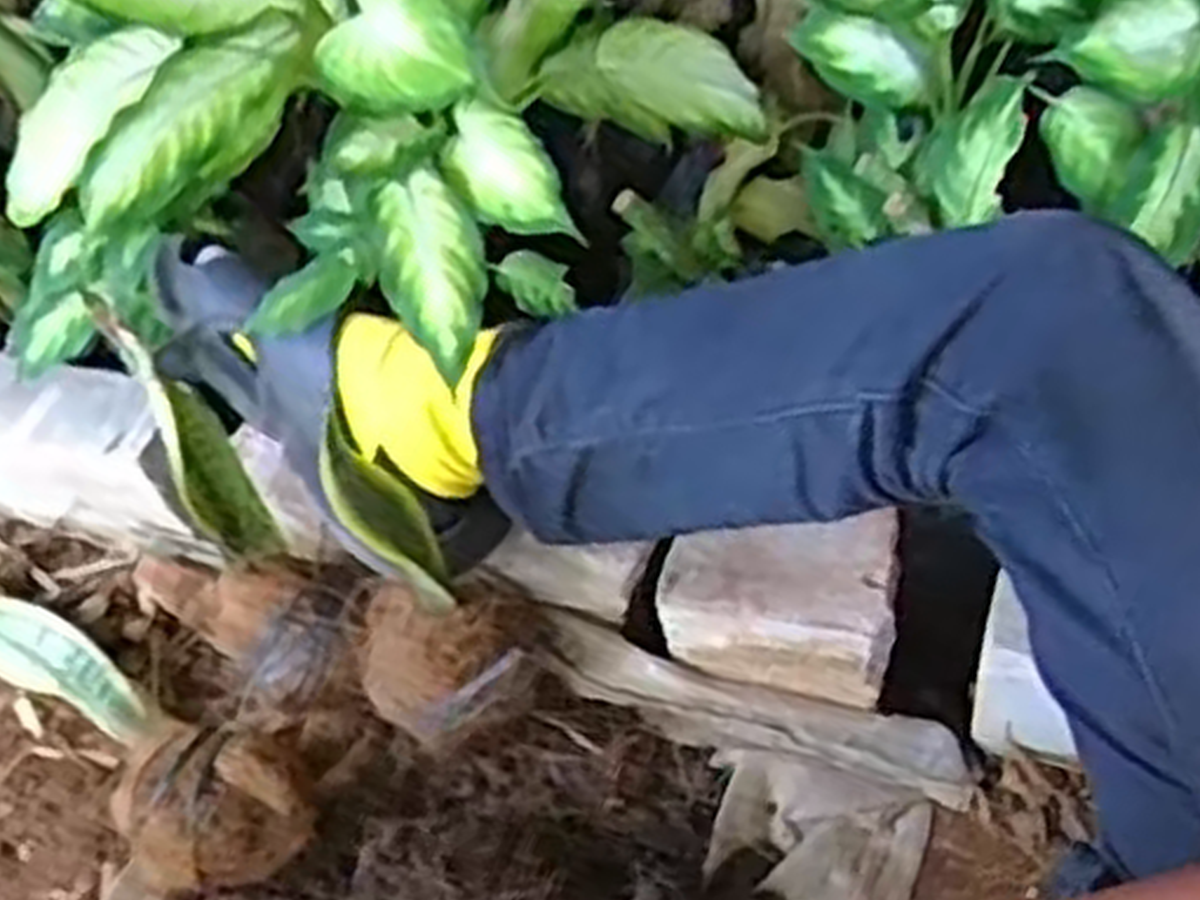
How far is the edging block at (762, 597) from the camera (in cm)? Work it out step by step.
Edge pixels: (655, 609), (894, 609)
Real span ≈ 14.8 cm
Span in the image = 894 − 655 = 239 px
Focal length ≈ 1430 px
Distance = focal length × real span ÷ span in the image = 1430 × 14.8 ÷ 239 = 88.6 cm
